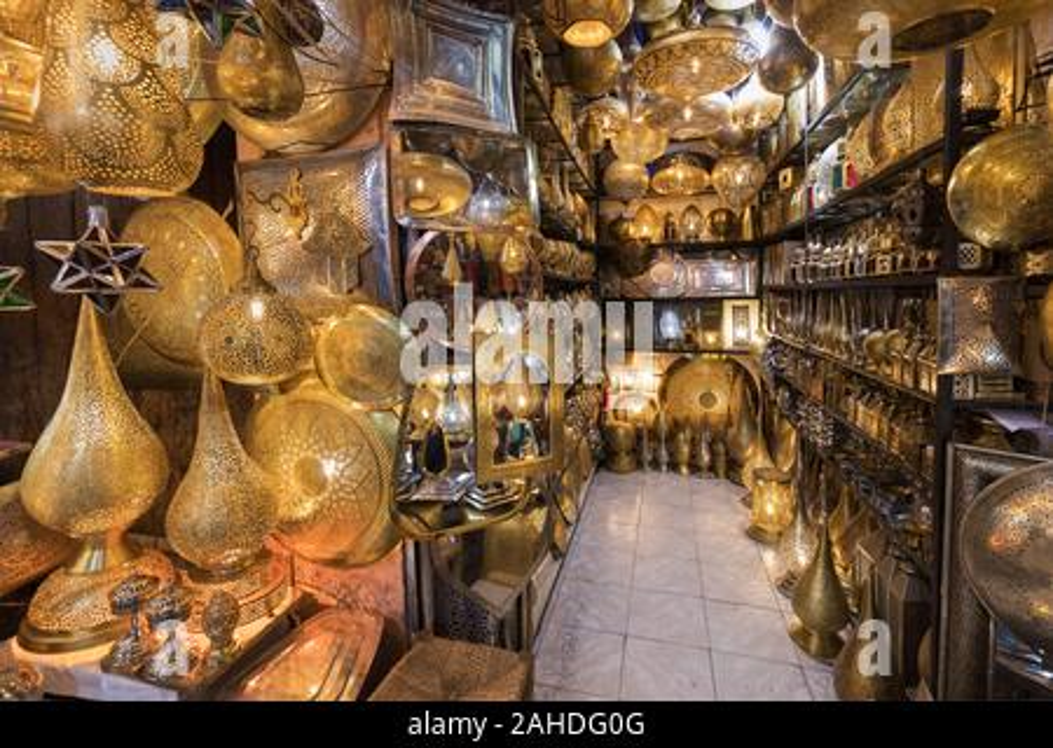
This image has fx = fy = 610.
How much length does the cylindrical brass lamp at (771, 506) have?
[A] 376 millimetres
[B] 724 millimetres
[C] 1394 millimetres
Answer:
[A]
Does the brass vase at (90, 496) fit in 150 millimetres of space side to side?
[A] No
[B] Yes
Answer:
[A]
what is distance of the star-shaped metal lamp at (99, 265) to the camera
[A] 1576 millimetres
[B] 608 millimetres
[C] 979 millimetres
Answer:
[C]
Looking at the picture, what's the actual width of the cylindrical brass lamp at (771, 506)?
[A] 96 millimetres
[B] 200 millimetres
[C] 46 millimetres
Answer:
[B]
Camera-to-cylindrical brass lamp at (771, 506) range?
[A] 3052 millimetres
[B] 4320 millimetres
Answer:
[A]
What's your best estimate of how long the star-shaped metal lamp at (99, 265) is?
[A] 210 millimetres
[B] 122 millimetres
Answer:
[A]
